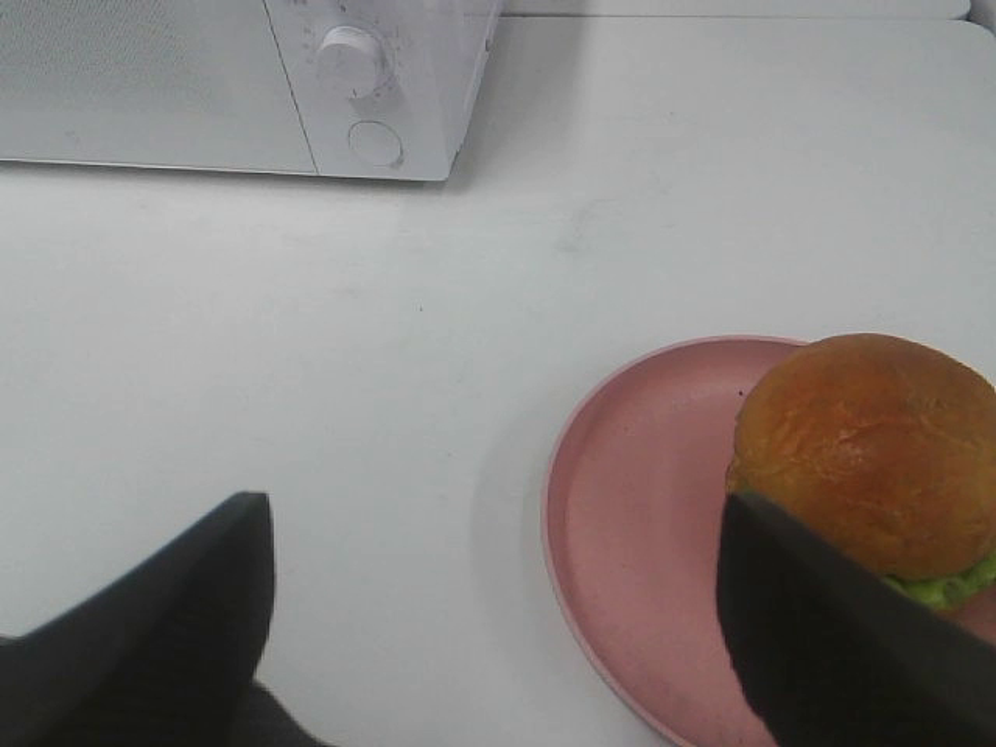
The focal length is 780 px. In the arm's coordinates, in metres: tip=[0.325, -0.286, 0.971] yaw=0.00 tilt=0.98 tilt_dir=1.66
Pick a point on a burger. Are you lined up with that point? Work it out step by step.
Burger: pixel (867, 452)
Going straight down, the gripper lands: below the picture
Gap right in the picture ≈ 0.119 m
Gap up in the picture ≈ 0.086 m
Picture right, in the arm's axes = (cos(yaw), sin(yaw)) = (cos(0.00), sin(0.00)) = (1.000, 0.000)
Picture up, in the arm's axes = (-sin(yaw), cos(yaw)) = (0.000, 1.000)
Move = gap right · picture right + gap up · picture up = 0.119 · (1.000, 0.000) + 0.086 · (0.000, 1.000) = (0.119, 0.086) m
Goal = tip + move = (0.325, -0.286) + (0.119, 0.086) = (0.444, -0.200) m
Distance to move = √(0.119² + 0.086²) = 0.147 m
Lined up (within 0.02 m)? 0.147 ≥ 0.02, so no
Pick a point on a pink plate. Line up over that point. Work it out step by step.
Pink plate: pixel (631, 531)
Going straight down, the gripper lands: below the picture
Gap right in the picture ≈ 0.037 m
Gap up in the picture ≈ 0.095 m
Picture right, in the arm's axes = (cos(yaw), sin(yaw)) = (cos(0.00), sin(0.00)) = (1.000, 0.000)
Picture up, in the arm's axes = (-sin(yaw), cos(yaw)) = (0.000, 1.000)
Move = gap right · picture right + gap up · picture up = 0.037 · (1.000, 0.000) + 0.095 · (0.000, 1.000) = (0.037, 0.095) m
Goal = tip + move = (0.325, -0.286) + (0.037, 0.095) = (0.362, -0.191) m
Distance to move = √(0.037² + 0.095²) = 0.102 m
Lined up before moving (within 0.02 m)? 0.102 ≥ 0.02, so no
